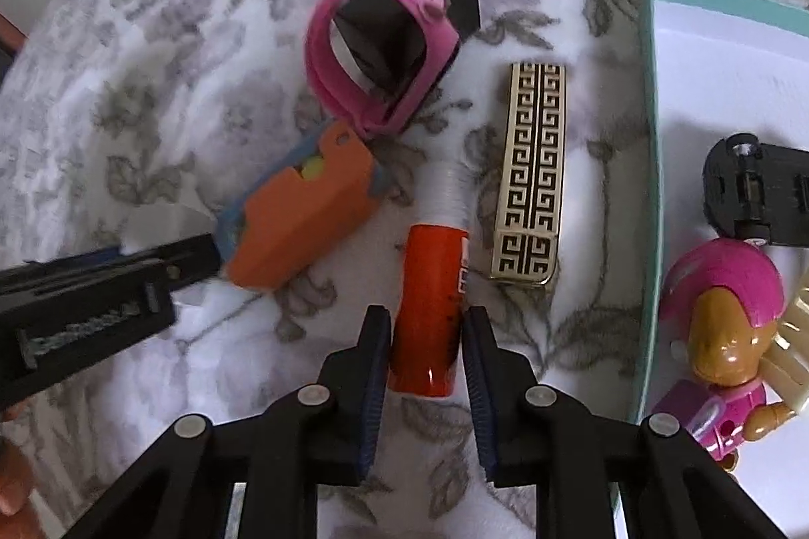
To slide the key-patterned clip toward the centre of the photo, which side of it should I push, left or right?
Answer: Right.
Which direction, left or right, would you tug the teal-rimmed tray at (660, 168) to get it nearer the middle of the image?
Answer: Left.
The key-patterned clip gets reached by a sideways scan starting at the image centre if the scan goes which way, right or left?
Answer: Right.
